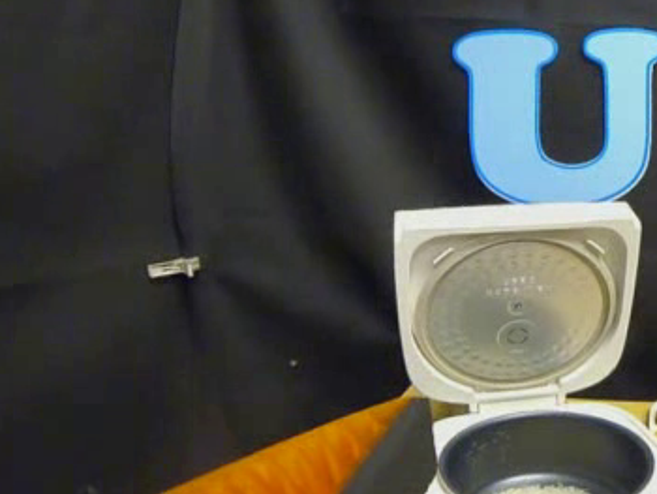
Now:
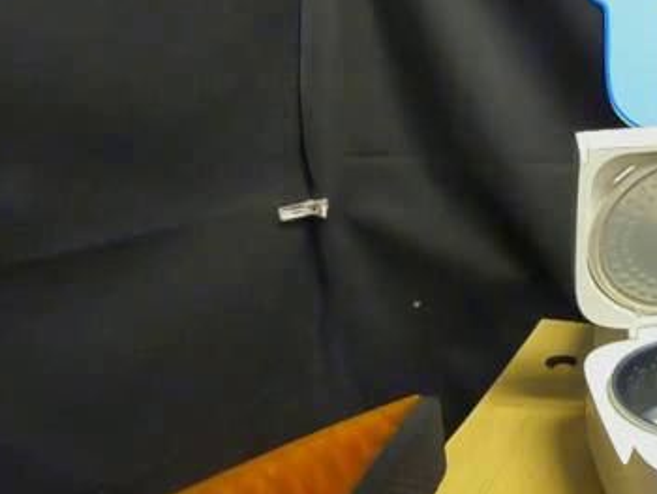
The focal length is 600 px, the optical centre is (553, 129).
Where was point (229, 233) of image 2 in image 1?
[101, 288]
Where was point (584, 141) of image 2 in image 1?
[402, 222]
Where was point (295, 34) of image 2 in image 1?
[168, 90]
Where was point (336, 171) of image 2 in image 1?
[207, 230]
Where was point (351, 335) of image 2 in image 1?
[230, 392]
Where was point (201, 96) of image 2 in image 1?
[71, 153]
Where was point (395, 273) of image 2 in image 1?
[268, 332]
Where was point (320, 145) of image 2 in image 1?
[190, 204]
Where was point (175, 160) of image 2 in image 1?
[46, 217]
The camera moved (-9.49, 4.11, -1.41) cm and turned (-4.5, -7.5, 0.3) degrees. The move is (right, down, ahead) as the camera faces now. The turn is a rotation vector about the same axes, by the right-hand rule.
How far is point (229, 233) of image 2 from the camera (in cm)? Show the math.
Match in image 1: (101, 288)
Lens distortion: too large to triangulate
Estimated depth ≈ 82.6 cm
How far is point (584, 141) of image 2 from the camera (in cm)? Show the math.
Match in image 1: (402, 222)
Lens distortion: too large to triangulate
Estimated depth ≈ 55.5 cm
